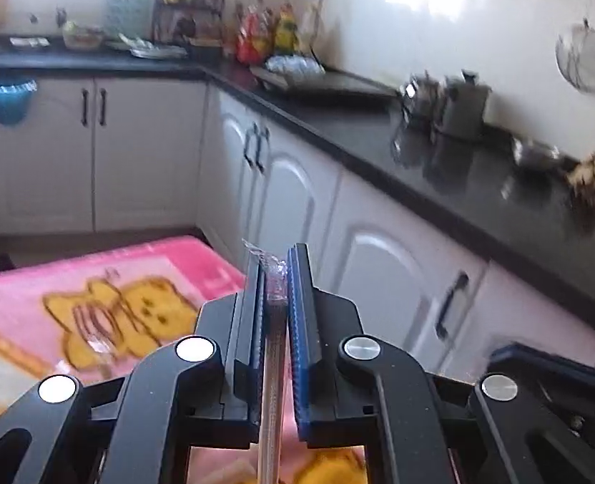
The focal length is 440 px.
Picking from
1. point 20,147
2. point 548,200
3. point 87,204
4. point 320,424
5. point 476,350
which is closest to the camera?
point 320,424

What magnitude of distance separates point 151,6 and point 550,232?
5.943ft

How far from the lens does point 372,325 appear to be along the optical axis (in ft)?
2.863

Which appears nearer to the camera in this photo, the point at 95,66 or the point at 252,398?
the point at 252,398

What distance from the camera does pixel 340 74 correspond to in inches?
60.94

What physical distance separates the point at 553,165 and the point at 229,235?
1014mm

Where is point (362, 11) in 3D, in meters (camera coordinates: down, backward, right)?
(-0.885, -1.543, 0.269)

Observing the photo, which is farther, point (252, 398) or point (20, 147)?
point (20, 147)

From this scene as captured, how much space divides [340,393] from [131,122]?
1516 millimetres

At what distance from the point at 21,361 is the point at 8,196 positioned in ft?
3.771

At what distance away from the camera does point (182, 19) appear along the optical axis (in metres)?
1.698

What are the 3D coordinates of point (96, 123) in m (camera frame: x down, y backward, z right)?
(-0.384, -1.347, -0.684)

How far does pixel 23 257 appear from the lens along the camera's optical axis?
1428 mm

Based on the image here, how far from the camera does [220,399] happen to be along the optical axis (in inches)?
3.03

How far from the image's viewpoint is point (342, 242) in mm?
930

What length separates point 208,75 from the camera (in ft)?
4.664

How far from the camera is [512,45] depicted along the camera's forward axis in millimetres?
1037

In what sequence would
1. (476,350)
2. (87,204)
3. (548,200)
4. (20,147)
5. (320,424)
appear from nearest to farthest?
(320,424) < (476,350) < (548,200) < (20,147) < (87,204)

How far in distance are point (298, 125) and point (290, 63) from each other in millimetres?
613

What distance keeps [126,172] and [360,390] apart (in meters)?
1.573

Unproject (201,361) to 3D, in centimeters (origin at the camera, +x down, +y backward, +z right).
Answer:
(2.2, -7.8, -1.7)

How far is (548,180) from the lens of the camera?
0.897m

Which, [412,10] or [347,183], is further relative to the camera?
[412,10]
